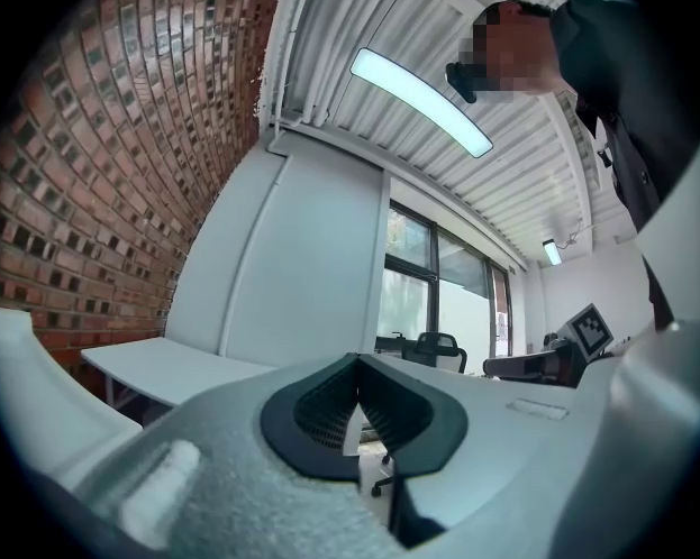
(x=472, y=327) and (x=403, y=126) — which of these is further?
(x=472, y=327)

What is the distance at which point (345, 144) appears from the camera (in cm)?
141.4

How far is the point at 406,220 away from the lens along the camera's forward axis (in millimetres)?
2055

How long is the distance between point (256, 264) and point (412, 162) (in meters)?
1.972

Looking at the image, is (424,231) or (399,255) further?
(424,231)

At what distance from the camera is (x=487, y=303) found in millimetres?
2514

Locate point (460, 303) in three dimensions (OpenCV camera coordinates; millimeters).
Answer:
(1575, 359, 2174)

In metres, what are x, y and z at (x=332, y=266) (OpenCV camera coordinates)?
(-0.129, -0.093, 1.208)

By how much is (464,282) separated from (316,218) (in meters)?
2.354

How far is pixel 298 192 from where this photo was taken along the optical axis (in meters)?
1.225

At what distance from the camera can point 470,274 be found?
244.2 cm

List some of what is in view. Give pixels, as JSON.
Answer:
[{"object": "point", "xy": [353, 365]}]

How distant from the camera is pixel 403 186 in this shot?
174.1 centimetres

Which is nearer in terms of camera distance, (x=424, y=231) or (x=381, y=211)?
(x=381, y=211)

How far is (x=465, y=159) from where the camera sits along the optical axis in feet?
4.755

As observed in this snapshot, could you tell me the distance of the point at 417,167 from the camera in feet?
5.689

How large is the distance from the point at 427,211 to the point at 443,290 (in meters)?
1.069

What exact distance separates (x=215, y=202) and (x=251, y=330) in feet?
3.062
